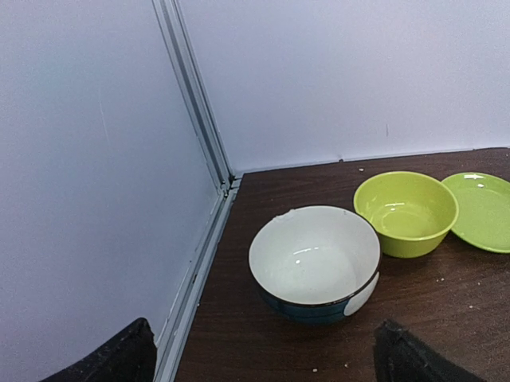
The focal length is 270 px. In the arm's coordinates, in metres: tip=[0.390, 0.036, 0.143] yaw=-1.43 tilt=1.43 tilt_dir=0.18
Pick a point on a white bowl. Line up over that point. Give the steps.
White bowl: at (315, 255)
Spot straight below the gripper: below the picture
Offset right in the picture ~ 0.029 m
Offset up in the picture ~ 0.135 m
Picture right, in the arm's axes = (cos(yaw), sin(yaw)) = (cos(-1.43), sin(-1.43)) = (0.140, -0.990)
Picture up, in the arm's axes = (-sin(yaw), cos(yaw)) = (0.990, 0.140)
Move = offset right * picture right + offset up * picture up = 0.029 * (0.140, -0.990) + 0.135 * (0.990, 0.140) = (0.138, -0.010) m
Goal = tip + move = (0.390, 0.036) + (0.138, -0.010) = (0.528, 0.026) m
Distance to move = sqrt(0.138**2 + (-0.010)**2) = 0.138 m
Lined up before the move (within 0.02 m)? 0.138 >= 0.02, so no
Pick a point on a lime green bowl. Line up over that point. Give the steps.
Lime green bowl: at (409, 207)
Spot straight below the gripper: below the picture
Offset right in the picture ~ 0.154 m
Offset up in the picture ~ 0.190 m
Picture right, in the arm's axes = (cos(yaw), sin(yaw)) = (cos(-1.43), sin(-1.43)) = (0.140, -0.990)
Picture up, in the arm's axes = (-sin(yaw), cos(yaw)) = (0.990, 0.140)
Move = offset right * picture right + offset up * picture up = 0.154 * (0.140, -0.990) + 0.190 * (0.990, 0.140) = (0.210, -0.126) m
Goal = tip + move = (0.390, 0.036) + (0.210, -0.126) = (0.600, -0.090) m
Distance to move = sqrt(0.210**2 + (-0.126)**2) = 0.245 m
Lined up before the move (within 0.02 m)? 0.245 >= 0.02, so no
